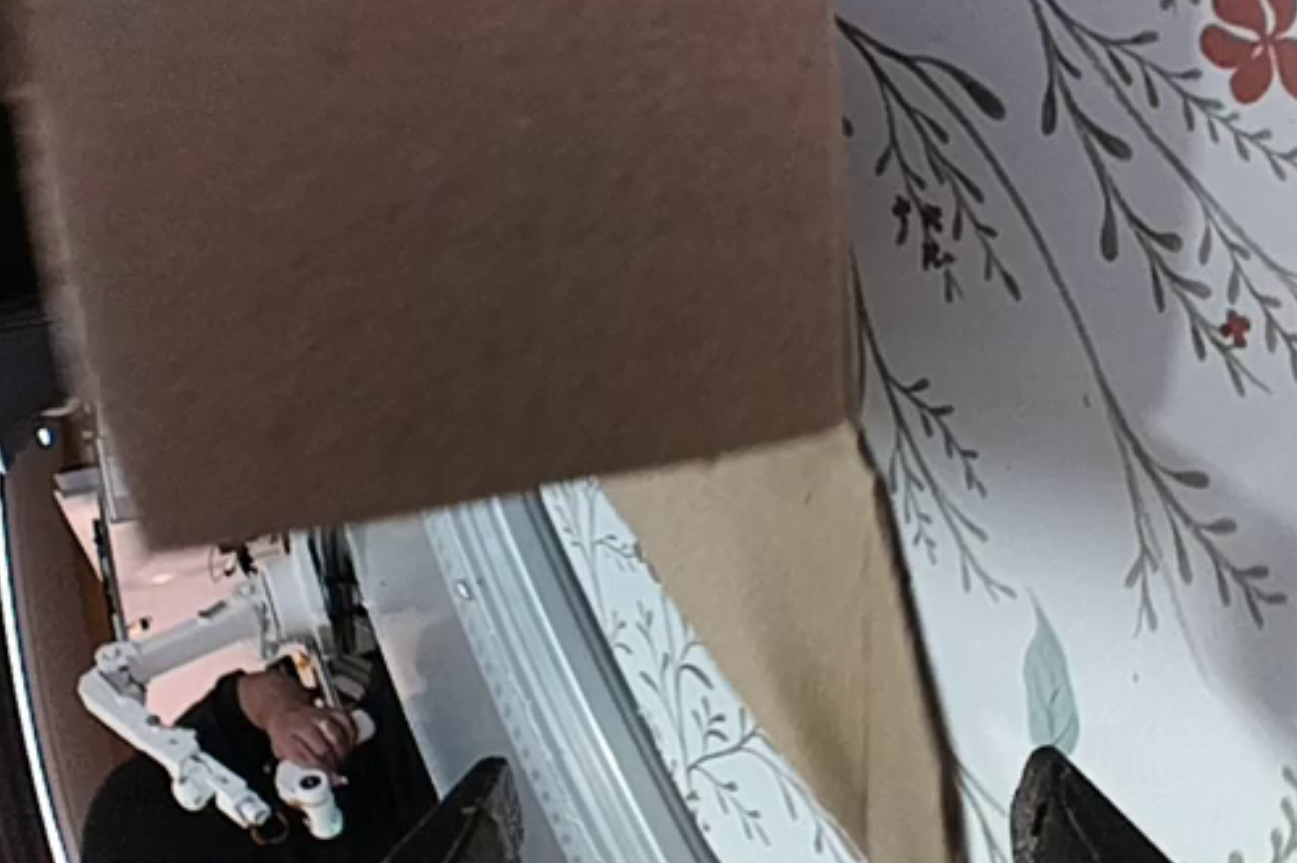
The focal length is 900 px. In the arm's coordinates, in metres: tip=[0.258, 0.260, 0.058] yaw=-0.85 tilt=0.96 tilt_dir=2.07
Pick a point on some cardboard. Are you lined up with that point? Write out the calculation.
Cardboard: pixel (440, 167)
Going straight down, the gripper lands at: (1047, 642)
Offset right in the image ≈ 0.011 m, after correcting for the viewing angle (in raw pixels, the point is left of the landing spot)
Offset up in the image ≈ 0.072 m
Image right, in the arm's axes = (cos(yaw), sin(yaw)) = (cos(-0.85), sin(-0.85)) = (0.660, -0.751)
Image up, in the arm's axes = (-sin(yaw), cos(yaw)) = (0.751, 0.660)
Move = offset right × image right + offset up × image up = 0.011 × (0.660, -0.751) + 0.072 × (0.751, 0.660) = (0.061, 0.039) m
New position = tip + move = (0.258, 0.260) + (0.061, 0.039) = (0.319, 0.299) m
Distance to move = √(0.061² + 0.039²) = 0.072 m
Lined up (within 0.02 m)? 0.072 ≥ 0.02, so no
